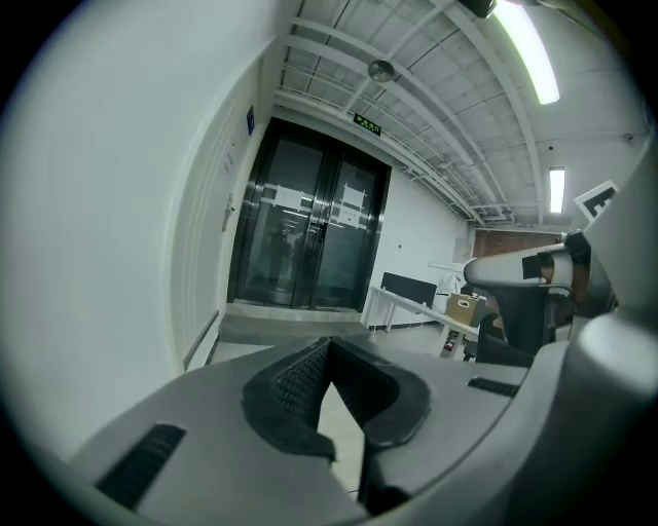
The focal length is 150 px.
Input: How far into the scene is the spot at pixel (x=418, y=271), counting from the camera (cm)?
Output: I'd estimate 254.8 cm.
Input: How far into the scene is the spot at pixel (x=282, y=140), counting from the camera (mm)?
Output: About 1622 mm from the camera.
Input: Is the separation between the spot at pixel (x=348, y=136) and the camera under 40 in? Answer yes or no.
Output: No
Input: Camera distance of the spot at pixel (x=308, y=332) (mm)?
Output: Approximately 1695 mm.
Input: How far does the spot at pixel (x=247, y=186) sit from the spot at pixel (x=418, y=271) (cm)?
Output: Roughly 291.0 cm.
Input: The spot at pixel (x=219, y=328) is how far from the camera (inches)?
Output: 50.7 in or so.
